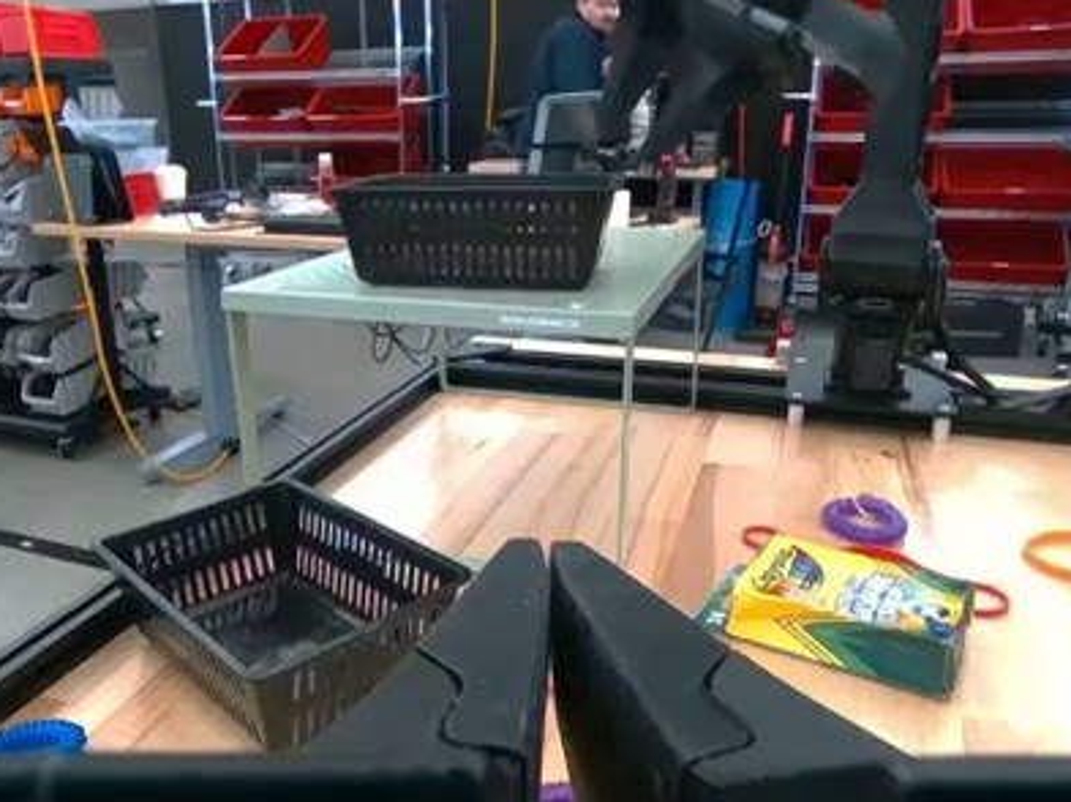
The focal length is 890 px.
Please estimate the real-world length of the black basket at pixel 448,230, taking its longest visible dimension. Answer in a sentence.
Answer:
The longest side of the black basket at pixel 448,230 is approximately 13.6 centimetres.
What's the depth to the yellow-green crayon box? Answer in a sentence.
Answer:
The z-distance from the camera to the yellow-green crayon box is 40.5 centimetres.
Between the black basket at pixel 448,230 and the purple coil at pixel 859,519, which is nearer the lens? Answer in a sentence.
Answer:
Between the purple coil at pixel 859,519 and the black basket at pixel 448,230, the one closer to the camera is the black basket.
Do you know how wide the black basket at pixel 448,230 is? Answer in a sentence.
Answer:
Edge to edge, the black basket at pixel 448,230 spans 5.6 centimetres.
